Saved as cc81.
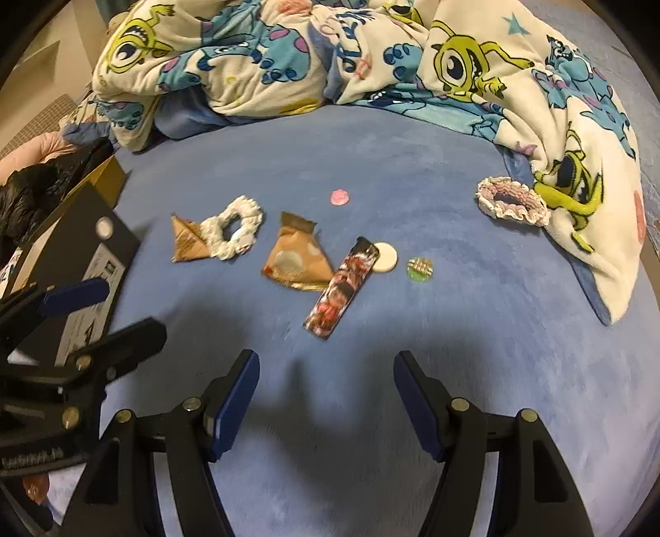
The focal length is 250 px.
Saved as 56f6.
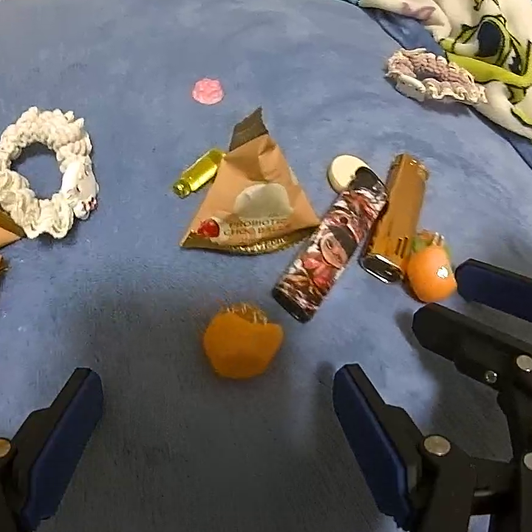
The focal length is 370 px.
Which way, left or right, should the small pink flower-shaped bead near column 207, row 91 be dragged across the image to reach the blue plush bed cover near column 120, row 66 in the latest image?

Left.

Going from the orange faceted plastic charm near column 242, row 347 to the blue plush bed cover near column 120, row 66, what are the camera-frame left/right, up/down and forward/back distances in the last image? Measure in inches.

2.7 in left, 6.0 in up and 3.5 in forward.

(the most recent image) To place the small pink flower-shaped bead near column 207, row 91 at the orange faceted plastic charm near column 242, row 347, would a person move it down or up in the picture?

Down.

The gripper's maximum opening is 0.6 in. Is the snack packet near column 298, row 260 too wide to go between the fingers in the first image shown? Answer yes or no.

Yes.

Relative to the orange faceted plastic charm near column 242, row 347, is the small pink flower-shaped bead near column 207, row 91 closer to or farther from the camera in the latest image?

Farther.

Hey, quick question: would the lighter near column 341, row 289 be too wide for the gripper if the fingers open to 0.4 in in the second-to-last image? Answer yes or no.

Yes.

